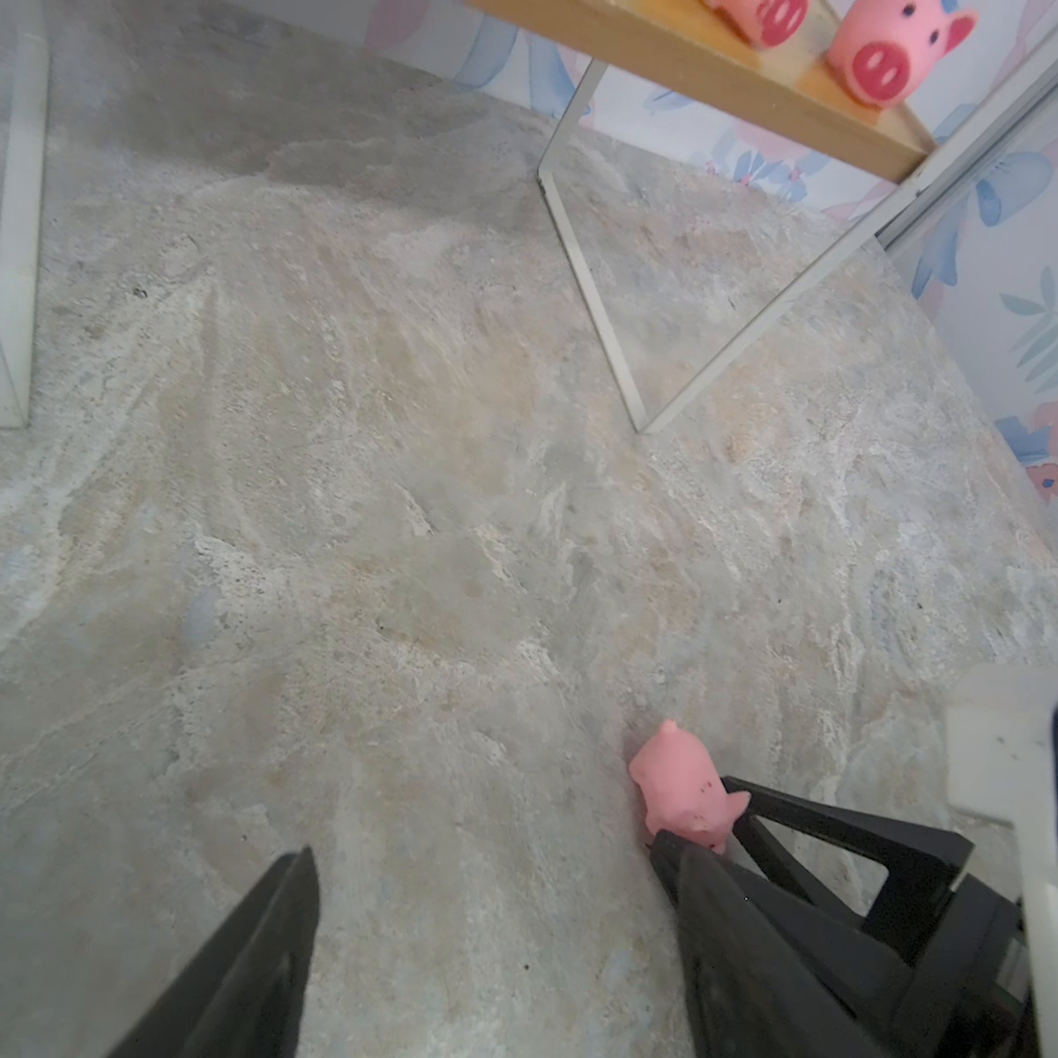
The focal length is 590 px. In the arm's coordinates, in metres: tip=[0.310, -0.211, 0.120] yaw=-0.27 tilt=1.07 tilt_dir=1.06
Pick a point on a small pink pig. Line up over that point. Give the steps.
Small pink pig: pixel (675, 773)
Where the gripper would land: (354, 899)
Error right in the image: about 0.111 m
Error up in the image: about 0.039 m
Image right, in the arm's axes = (cos(yaw), sin(yaw)) = (cos(-0.27), sin(-0.27)) = (0.964, -0.267)
Image up, in the arm's axes = (-sin(yaw), cos(yaw)) = (0.267, 0.964)
Move = error right * image right + error up * image up = 0.111 * (0.964, -0.267) + 0.039 * (0.267, 0.964) = (0.117, 0.008) m
Target = tip + move = (0.310, -0.211) + (0.117, 0.008) = (0.427, -0.203) m
Length of the move = sqrt(0.117^2 + 0.008^2) = 0.117 m
Lined up before moving (within 0.02 m)? 0.117 >= 0.02, so no
